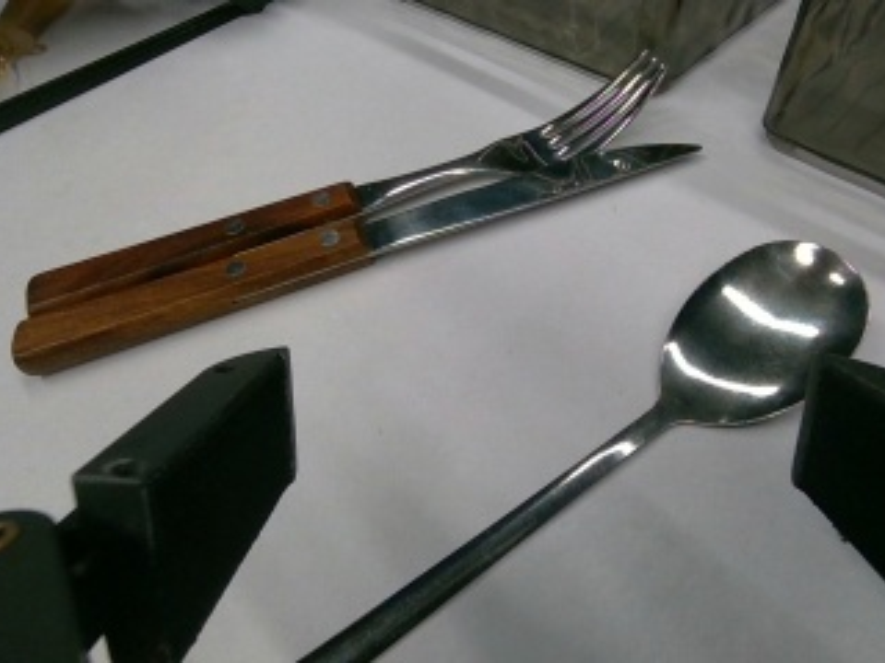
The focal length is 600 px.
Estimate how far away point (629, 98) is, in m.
0.194
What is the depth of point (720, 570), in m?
0.117
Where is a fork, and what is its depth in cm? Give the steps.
Location: (576, 133)
Endpoints: (36, 314), (657, 88)
Size in the image = sqrt((657 - 36)^2 + (314 - 88)^2) = 661 px
Physical size ≈ 19.6 cm
Distance from the camera = focal length * physical size / size in the image = 600 * 19.6 / 661 = 17.8 cm
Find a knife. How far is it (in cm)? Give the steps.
Location: (81, 330)
Endpoints: (12, 353), (631, 146)
Size in the image = sqrt((631 - 12)^2 + (353 - 146)^2) = 653 px
Physical size ≈ 18.4 cm
Distance from the camera = focal length * physical size / size in the image = 600 * 18.4 / 653 = 16.9 cm
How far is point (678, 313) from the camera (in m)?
0.147
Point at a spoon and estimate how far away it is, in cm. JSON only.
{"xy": [775, 310], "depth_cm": 13.2}
